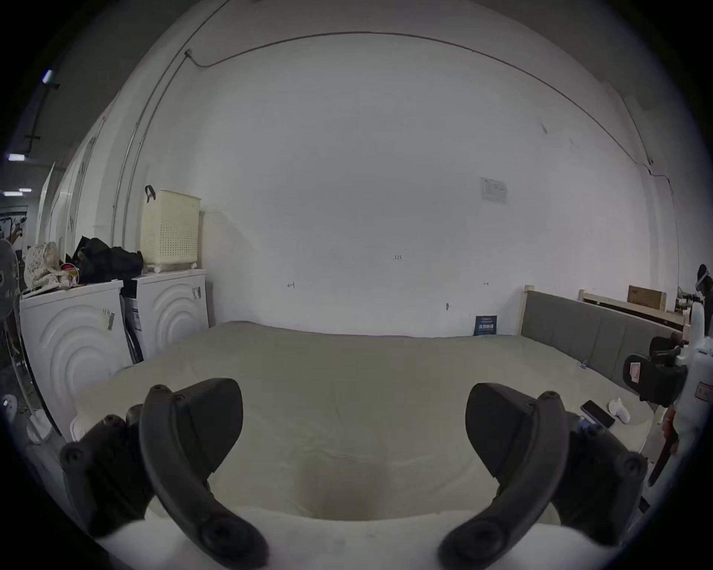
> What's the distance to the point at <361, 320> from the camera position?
roughly 50 inches
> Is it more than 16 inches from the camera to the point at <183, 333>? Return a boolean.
true
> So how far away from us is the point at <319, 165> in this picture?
roughly 45 inches
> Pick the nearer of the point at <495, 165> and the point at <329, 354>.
the point at <329, 354>
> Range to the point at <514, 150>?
roughly 43 inches
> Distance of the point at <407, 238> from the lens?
roughly 47 inches
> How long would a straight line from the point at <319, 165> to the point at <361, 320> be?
roughly 39 inches
